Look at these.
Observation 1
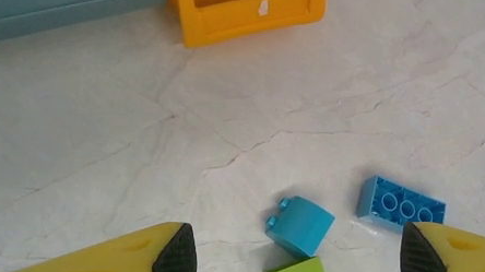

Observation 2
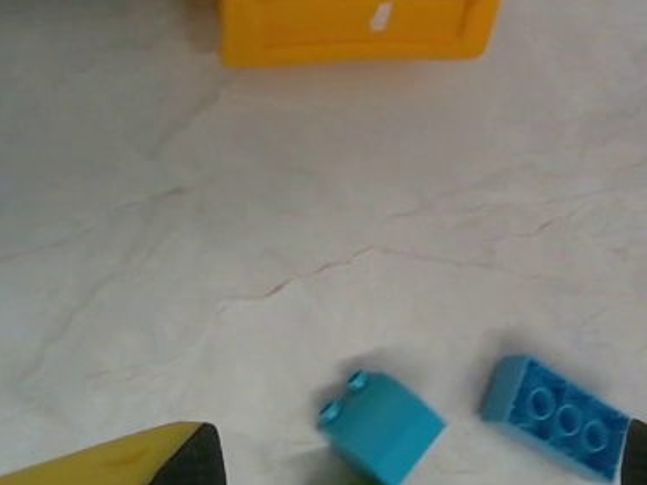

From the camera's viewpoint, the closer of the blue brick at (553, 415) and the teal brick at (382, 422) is the teal brick.
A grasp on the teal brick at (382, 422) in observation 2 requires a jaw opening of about 4.0 cm.
